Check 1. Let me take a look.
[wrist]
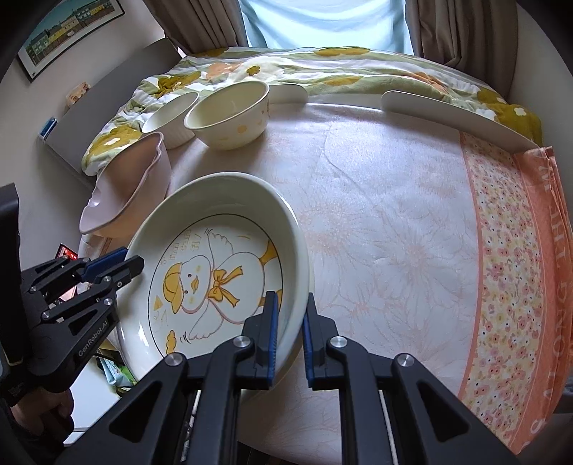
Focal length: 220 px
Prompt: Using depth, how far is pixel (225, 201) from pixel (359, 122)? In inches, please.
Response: Best guess: 7.7in.

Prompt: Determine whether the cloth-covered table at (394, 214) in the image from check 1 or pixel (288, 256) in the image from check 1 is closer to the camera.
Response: Pixel (288, 256) in the image from check 1, I think.

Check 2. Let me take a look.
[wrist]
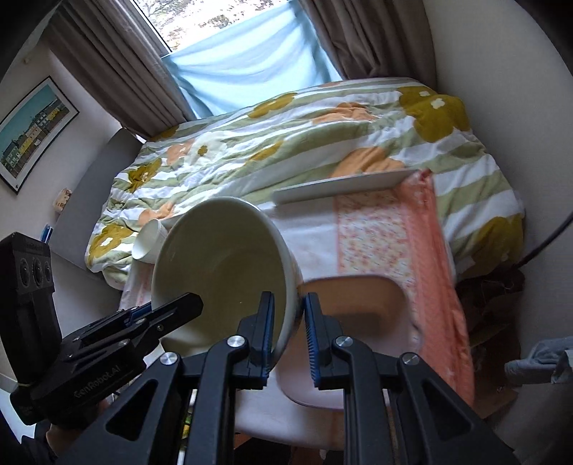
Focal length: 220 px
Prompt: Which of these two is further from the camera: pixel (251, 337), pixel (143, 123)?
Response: Pixel (143, 123) is further.

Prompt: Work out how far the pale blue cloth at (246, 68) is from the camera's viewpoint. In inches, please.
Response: Close to 42.6in.

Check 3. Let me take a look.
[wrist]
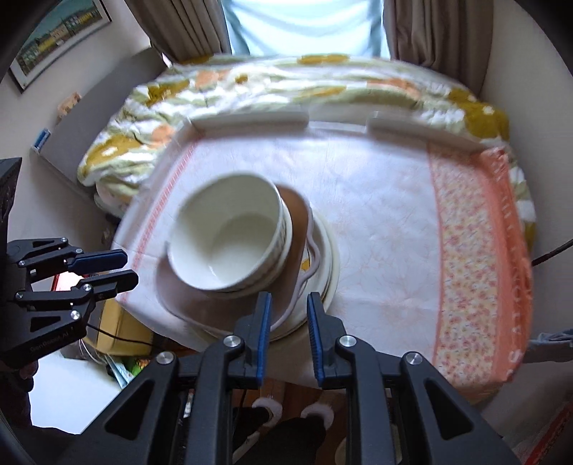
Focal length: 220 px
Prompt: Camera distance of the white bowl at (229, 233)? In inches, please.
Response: Somewhere near 9.2in.

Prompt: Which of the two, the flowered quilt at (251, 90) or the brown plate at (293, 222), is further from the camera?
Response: The farther one is the flowered quilt.

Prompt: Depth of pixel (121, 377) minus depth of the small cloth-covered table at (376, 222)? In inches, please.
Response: The gap is 13.9in.

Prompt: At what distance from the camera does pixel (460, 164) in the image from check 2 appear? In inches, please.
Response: It's about 18.4in away.

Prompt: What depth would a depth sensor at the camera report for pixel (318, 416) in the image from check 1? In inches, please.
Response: Roughly 4.9in from the viewpoint.

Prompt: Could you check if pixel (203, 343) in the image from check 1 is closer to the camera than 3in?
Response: no

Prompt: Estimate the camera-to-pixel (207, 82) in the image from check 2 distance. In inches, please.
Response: It's about 45.6in away.

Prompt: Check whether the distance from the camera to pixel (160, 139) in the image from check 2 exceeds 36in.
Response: yes

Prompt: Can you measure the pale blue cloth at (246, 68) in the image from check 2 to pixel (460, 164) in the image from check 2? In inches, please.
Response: Close to 53.2in.

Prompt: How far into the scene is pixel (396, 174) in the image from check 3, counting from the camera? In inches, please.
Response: The depth is 11.7in.

